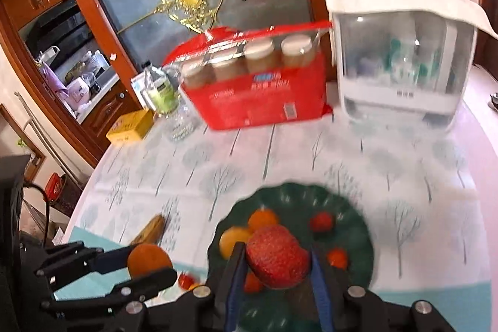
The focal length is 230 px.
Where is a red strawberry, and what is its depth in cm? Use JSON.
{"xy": [278, 255], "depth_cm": 10.5}
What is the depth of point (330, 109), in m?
0.489
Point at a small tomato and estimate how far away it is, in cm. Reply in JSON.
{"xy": [185, 280], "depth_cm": 32.1}
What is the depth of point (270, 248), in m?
0.107
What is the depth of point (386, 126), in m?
0.432
